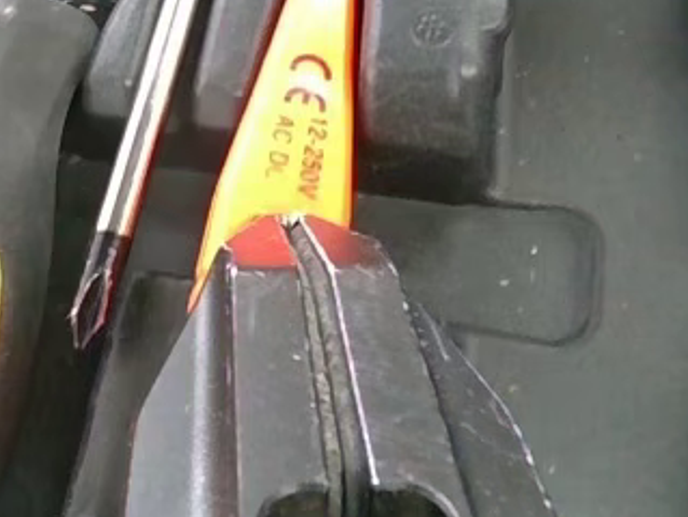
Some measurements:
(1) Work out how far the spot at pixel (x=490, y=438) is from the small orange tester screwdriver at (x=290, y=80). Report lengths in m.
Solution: About 0.052 m.
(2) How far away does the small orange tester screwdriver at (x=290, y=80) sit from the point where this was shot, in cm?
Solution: About 11.1 cm.
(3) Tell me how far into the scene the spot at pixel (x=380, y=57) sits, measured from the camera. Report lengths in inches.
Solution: About 4.4 in.
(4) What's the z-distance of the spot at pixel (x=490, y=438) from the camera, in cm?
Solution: About 8.9 cm.
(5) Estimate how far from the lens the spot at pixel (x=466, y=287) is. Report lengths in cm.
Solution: About 12.1 cm.
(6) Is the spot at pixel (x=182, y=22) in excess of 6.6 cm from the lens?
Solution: Yes.
